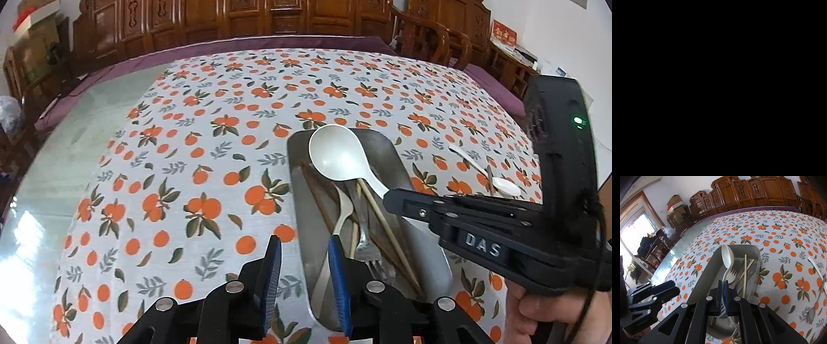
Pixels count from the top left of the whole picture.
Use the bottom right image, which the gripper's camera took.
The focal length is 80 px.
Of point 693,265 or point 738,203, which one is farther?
point 738,203

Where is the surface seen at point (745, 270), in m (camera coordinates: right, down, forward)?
(0.058, 0.018, 0.197)

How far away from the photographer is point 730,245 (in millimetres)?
218

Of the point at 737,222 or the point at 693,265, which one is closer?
the point at 693,265

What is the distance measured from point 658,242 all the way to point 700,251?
103.2 cm

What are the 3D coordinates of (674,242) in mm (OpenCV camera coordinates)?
(-1049, -462, 1470)

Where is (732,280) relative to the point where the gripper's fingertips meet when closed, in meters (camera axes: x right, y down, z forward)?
(0.021, 0.005, 0.063)

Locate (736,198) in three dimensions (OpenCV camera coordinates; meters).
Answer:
(0.204, -1.016, 0.920)

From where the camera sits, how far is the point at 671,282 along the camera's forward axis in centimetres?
13.5

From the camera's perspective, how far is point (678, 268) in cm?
36.9

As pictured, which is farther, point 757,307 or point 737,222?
point 737,222

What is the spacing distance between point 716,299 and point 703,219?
1.75 meters

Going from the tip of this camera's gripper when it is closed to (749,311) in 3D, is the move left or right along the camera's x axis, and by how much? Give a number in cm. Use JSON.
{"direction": "right", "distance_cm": 2.3}

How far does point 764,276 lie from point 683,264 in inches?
14.52

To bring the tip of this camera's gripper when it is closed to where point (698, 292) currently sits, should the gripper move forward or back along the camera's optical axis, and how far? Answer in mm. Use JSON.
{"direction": "forward", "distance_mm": 50}

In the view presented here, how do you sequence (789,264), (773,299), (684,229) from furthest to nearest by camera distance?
(684,229) > (789,264) > (773,299)

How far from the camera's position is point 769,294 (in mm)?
144

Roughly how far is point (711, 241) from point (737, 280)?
268 mm

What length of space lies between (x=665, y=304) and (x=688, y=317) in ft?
1.02

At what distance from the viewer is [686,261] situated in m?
0.37

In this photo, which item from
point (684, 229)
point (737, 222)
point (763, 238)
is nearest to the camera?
point (763, 238)

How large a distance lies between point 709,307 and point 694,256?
0.33 m

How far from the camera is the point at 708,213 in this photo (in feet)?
4.52

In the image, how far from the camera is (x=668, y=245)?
1270 mm

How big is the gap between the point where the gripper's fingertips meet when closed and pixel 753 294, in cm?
8.0

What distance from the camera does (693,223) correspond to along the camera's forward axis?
150.7 centimetres

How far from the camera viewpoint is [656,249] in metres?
1.11
